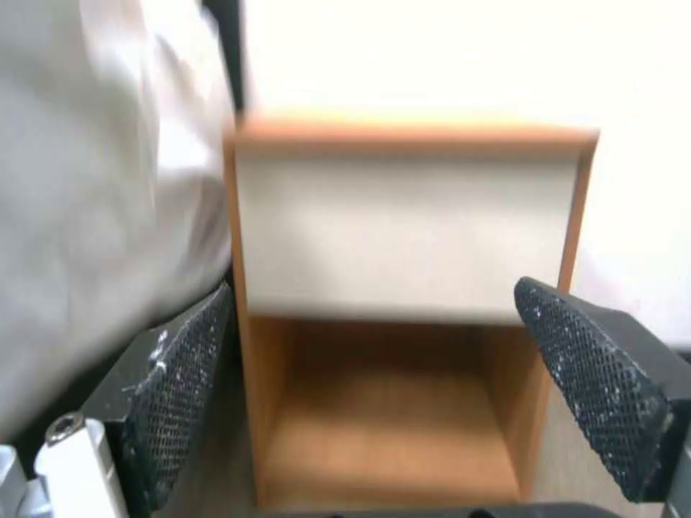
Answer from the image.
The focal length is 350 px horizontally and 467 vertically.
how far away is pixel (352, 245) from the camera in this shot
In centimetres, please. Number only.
41.6

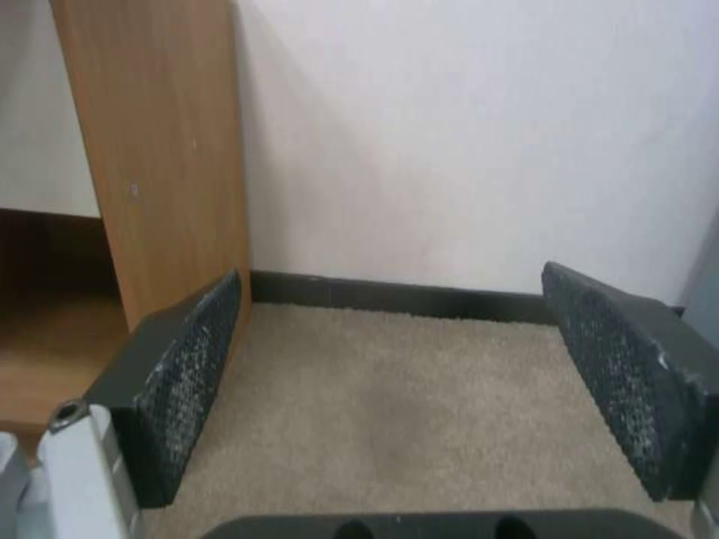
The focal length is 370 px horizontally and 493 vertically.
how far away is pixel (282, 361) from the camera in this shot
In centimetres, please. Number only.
64.1

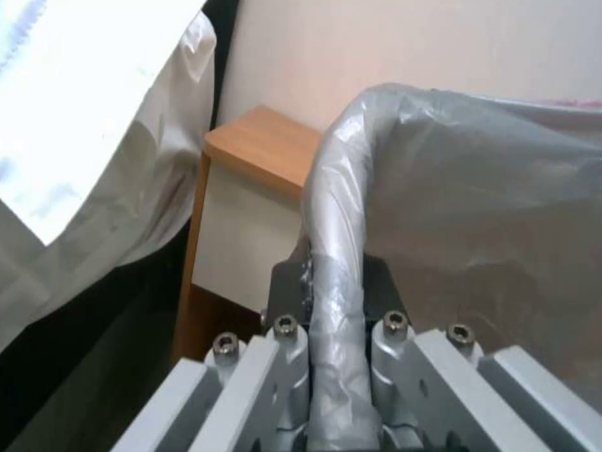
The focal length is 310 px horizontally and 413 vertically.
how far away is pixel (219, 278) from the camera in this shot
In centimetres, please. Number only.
45.2

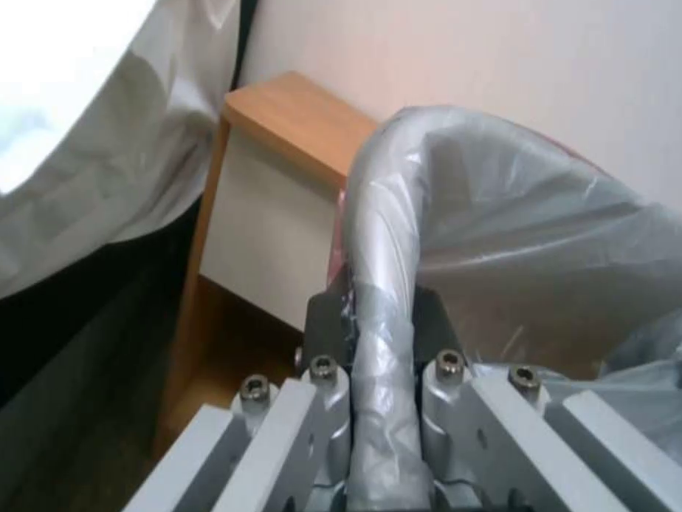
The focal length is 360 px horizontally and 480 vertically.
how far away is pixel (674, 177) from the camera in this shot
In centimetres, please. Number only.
63.0

